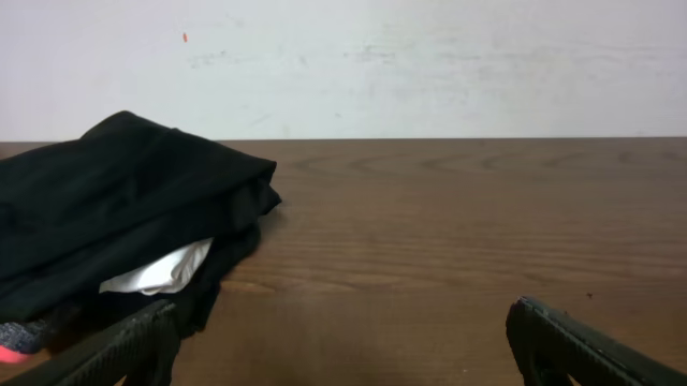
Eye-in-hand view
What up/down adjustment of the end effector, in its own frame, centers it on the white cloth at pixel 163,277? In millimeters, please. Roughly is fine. You'd move 87 millimetres down.
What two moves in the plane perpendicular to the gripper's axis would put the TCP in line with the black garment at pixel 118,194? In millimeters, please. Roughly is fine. Move 180 millimetres left and 48 millimetres down.
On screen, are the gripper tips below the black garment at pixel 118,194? Yes.
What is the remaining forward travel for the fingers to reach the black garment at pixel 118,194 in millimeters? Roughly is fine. About 174 millimetres along the axis.
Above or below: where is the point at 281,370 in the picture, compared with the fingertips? The point at 281,370 appears below the fingertips in the picture.
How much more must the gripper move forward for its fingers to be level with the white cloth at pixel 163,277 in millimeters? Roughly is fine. About 121 millimetres along the axis.
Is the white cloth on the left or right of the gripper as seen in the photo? I'd say left.
